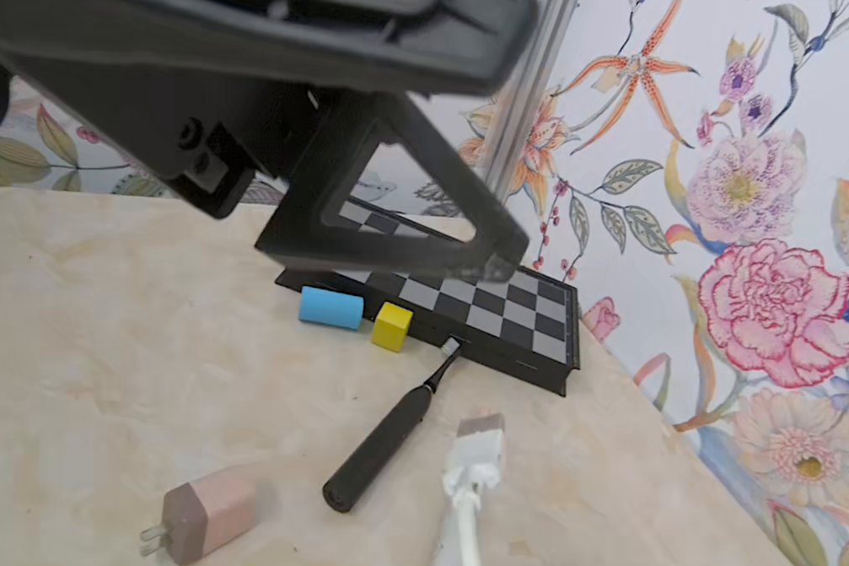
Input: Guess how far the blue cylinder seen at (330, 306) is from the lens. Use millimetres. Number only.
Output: 527
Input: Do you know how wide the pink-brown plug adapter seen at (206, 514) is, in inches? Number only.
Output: 1.6
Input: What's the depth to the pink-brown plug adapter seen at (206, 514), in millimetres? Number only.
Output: 322
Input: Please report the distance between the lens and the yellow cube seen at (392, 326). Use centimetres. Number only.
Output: 53.3
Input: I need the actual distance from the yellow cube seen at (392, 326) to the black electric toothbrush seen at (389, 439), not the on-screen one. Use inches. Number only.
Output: 5.0
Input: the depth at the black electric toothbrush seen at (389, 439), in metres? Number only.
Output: 0.436
